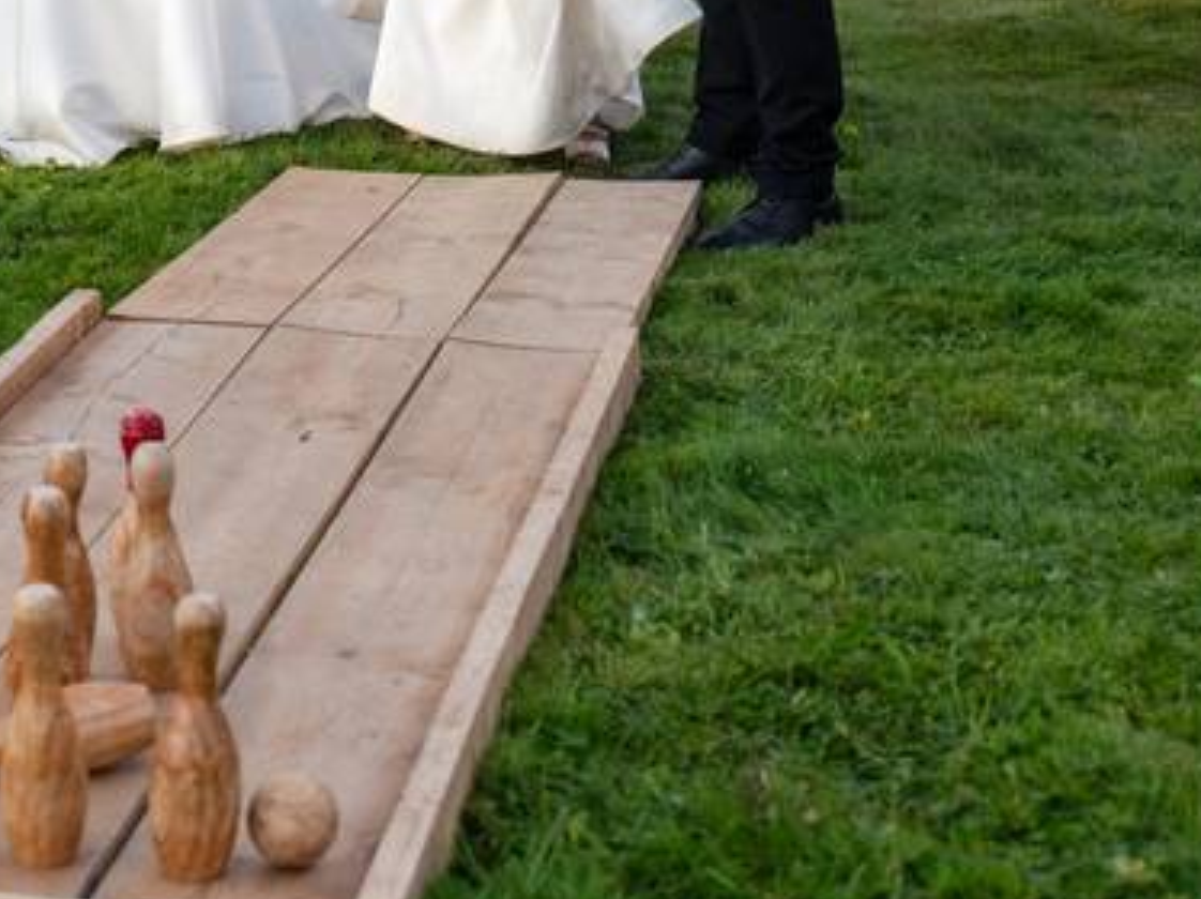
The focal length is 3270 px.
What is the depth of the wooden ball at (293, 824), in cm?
378.5
